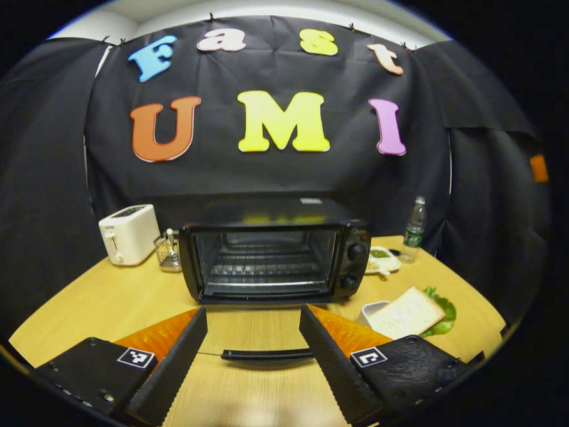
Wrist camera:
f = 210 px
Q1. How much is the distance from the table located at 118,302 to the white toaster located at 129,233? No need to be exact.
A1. Just about 219 mm.

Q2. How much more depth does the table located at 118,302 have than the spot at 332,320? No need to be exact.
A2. I'd say 180 mm.

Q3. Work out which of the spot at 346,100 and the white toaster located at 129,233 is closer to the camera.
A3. The nearer one is the white toaster located at 129,233.

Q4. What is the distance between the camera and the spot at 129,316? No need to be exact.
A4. The camera is 268 mm from the spot at 129,316.

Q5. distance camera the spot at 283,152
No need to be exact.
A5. Approximately 691 mm.

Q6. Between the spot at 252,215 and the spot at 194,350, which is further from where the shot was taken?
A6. The spot at 252,215 lies farther out.

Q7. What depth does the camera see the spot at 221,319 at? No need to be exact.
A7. About 318 mm.

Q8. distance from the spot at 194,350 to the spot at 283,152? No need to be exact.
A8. About 694 mm, straight-line.

